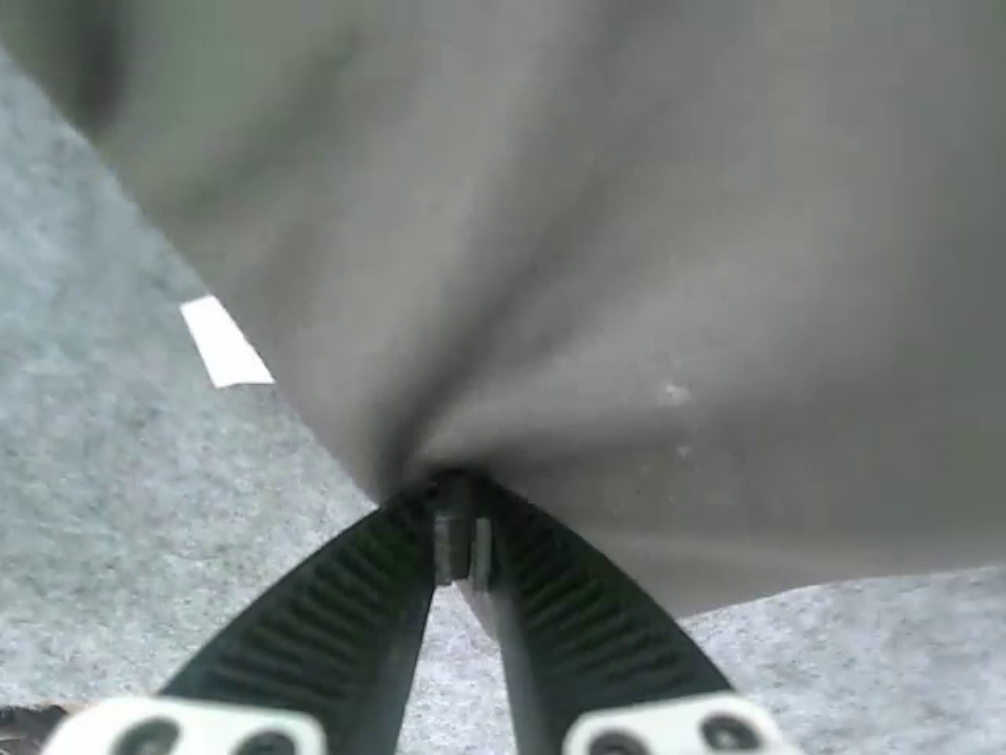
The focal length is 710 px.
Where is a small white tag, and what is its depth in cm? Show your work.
Location: (227, 342)
Edges: (200, 298), (243, 384)
Size in the image = √((243 - 200)² + (384 - 298)²) = 96 px
Physical size ≈ 1.8 cm
Distance from the camera = focal length · physical size / size in the image = 710 · 1.8 / 96 = 13.3 cm
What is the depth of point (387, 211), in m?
0.109
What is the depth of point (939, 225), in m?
0.107
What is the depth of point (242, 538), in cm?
15.4
